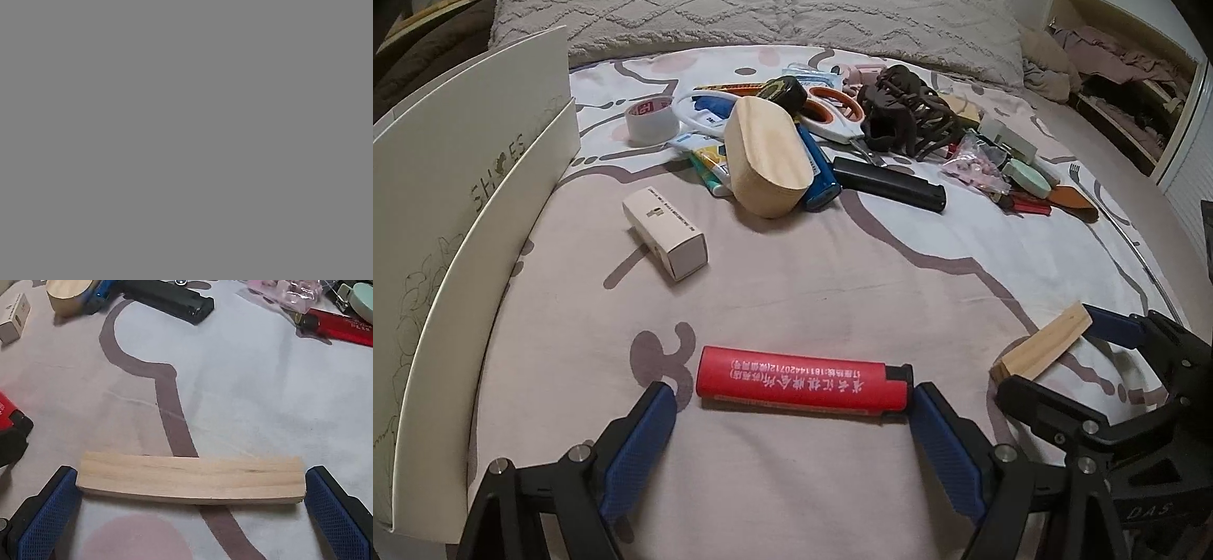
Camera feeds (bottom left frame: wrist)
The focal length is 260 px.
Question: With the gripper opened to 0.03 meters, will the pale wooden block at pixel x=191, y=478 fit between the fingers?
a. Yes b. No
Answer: a

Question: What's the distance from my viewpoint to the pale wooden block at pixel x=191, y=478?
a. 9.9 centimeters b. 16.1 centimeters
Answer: a

